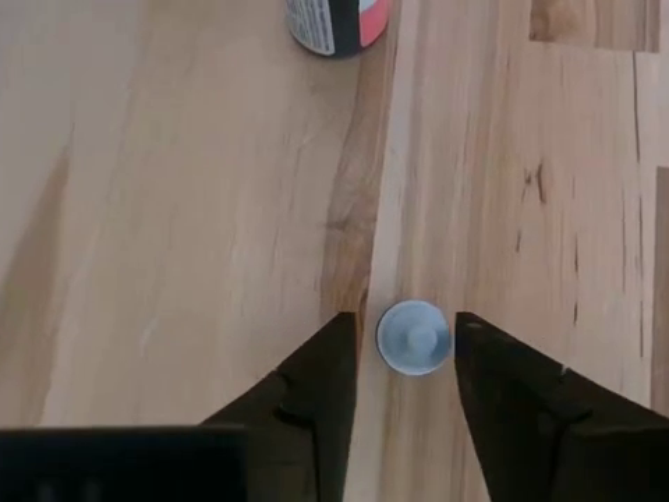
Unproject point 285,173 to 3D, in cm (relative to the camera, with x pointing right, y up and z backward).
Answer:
(-1.6, 2.5, -14.6)

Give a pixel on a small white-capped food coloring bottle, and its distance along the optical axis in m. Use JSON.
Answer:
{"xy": [411, 336], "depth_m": 0.102}

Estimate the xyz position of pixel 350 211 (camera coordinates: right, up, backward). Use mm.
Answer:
(5, 13, -143)

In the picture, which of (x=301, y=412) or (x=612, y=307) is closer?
(x=301, y=412)

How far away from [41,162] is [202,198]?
0.056 metres

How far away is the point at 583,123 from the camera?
0.460ft

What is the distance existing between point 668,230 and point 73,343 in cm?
18.8

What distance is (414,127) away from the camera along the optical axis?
0.475 ft

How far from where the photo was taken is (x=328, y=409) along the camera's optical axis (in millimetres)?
68

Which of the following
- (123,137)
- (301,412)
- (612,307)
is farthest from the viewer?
(123,137)

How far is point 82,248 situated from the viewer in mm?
148

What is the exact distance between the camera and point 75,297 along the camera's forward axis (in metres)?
0.146

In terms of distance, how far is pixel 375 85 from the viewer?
0.148 m

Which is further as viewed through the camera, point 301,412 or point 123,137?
point 123,137

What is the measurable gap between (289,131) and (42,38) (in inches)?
3.64

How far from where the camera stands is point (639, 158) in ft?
0.450

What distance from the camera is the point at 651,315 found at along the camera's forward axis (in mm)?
130
